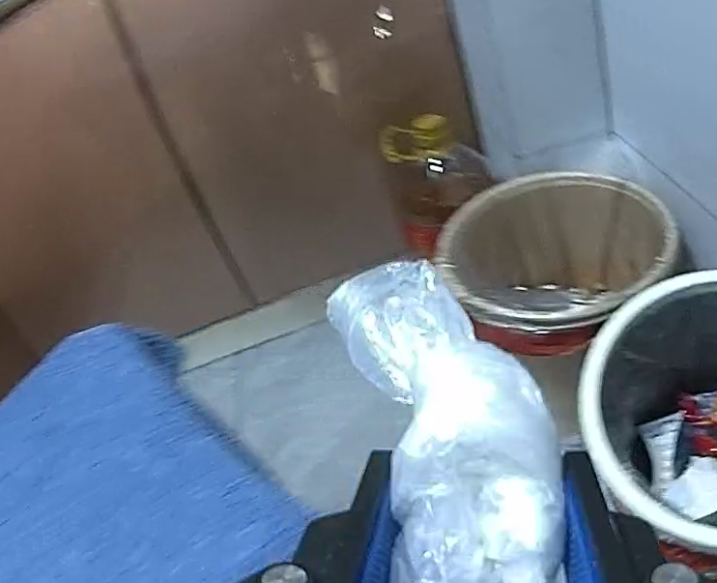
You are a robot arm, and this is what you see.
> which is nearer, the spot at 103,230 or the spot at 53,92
spot at 53,92
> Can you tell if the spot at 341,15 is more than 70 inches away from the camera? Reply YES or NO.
NO
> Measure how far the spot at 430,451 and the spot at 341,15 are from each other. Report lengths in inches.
31.4
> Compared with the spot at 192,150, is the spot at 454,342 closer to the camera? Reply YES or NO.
YES
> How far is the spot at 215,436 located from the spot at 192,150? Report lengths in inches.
25.5
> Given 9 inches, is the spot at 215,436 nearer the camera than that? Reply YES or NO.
NO
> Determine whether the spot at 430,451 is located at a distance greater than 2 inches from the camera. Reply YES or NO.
YES
